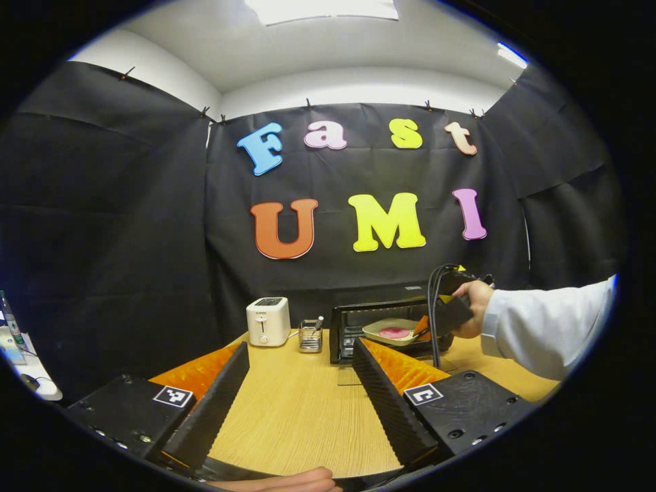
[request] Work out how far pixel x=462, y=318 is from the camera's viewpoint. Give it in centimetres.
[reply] about 28.2 centimetres
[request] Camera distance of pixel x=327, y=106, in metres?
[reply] about 1.061 metres
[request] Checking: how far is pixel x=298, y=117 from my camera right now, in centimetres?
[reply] about 104.7 centimetres
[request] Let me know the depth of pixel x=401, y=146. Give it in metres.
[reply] about 1.007 metres
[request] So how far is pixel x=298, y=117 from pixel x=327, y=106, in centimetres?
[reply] about 20.0 centimetres
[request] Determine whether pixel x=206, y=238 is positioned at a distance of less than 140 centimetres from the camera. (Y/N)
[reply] Y
